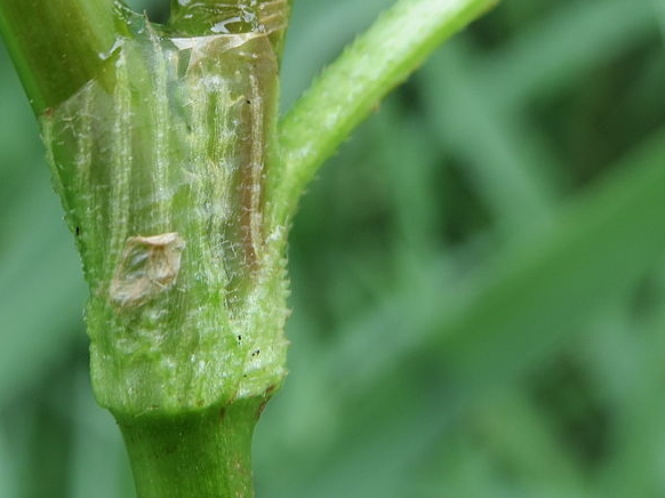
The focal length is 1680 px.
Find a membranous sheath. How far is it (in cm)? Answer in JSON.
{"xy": [175, 216], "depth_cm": 6.3}
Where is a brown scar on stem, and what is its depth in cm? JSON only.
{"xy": [146, 268], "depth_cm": 6.2}
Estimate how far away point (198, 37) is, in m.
0.065
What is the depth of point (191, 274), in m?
0.064
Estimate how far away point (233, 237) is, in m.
0.064
